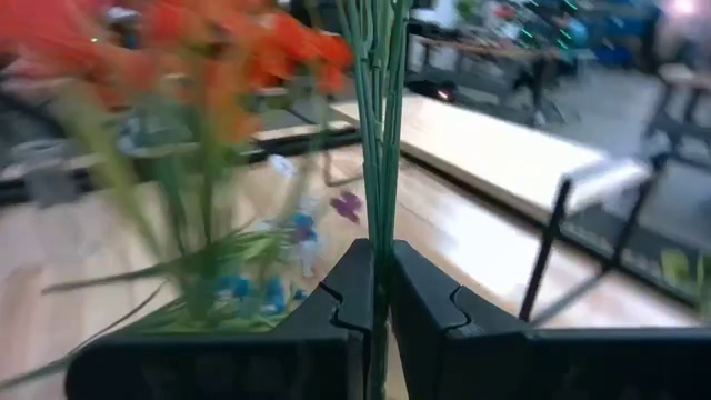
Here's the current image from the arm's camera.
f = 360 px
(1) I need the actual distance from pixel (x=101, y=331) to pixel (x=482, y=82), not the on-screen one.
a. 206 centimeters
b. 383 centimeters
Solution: b. 383 centimeters
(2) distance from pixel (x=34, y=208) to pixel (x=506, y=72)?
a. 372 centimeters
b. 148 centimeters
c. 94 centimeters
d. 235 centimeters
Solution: a. 372 centimeters
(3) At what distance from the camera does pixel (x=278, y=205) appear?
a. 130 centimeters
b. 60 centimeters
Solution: b. 60 centimeters
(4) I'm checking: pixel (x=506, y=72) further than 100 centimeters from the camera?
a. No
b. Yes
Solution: b. Yes
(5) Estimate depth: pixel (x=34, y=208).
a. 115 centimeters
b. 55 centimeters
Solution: b. 55 centimeters
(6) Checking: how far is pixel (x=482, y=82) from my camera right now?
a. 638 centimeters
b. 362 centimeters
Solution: b. 362 centimeters
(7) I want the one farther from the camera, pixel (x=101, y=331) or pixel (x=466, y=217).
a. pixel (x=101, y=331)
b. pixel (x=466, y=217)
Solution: b. pixel (x=466, y=217)
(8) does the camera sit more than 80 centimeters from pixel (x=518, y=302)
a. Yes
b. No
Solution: b. No
